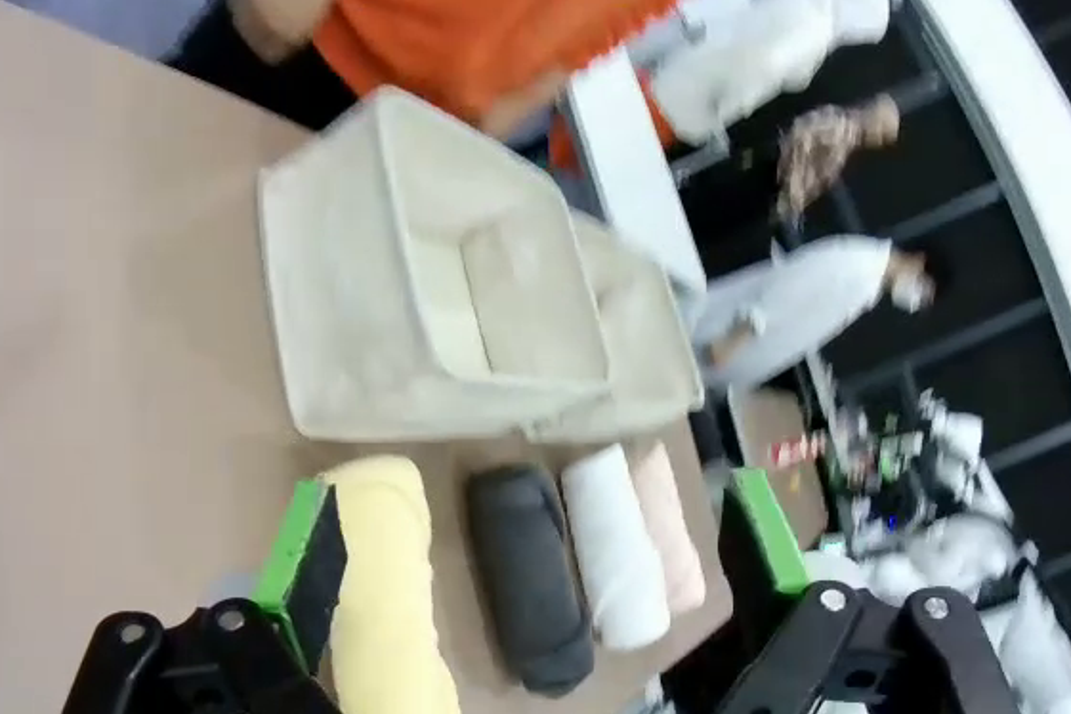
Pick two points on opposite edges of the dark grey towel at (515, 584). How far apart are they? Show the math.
Physical size ≈ 7.6 cm
Edge pixels: (485, 592), (571, 571)
Apparent size = sqrt((571 - 485)^2 + (592 - 571)^2) = 89 px
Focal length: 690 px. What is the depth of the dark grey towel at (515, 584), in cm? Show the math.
Depth = focal length * physical size / apparent size = 690 * 7.6 / 89 = 58.9 cm
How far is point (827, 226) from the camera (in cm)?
415.7
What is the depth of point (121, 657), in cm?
7.8
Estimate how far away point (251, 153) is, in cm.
52.9
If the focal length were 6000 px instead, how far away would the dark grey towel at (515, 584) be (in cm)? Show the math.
Depth = focal length * physical size / apparent size = 6000 * 7.6 / 89 = 512.4 cm
